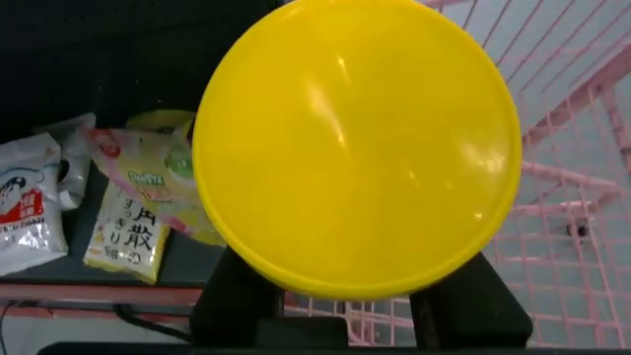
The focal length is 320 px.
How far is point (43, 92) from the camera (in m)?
0.533
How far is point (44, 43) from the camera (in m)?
0.437
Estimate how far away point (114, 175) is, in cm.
35.8
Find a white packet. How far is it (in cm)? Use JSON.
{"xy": [34, 245], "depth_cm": 50.6}
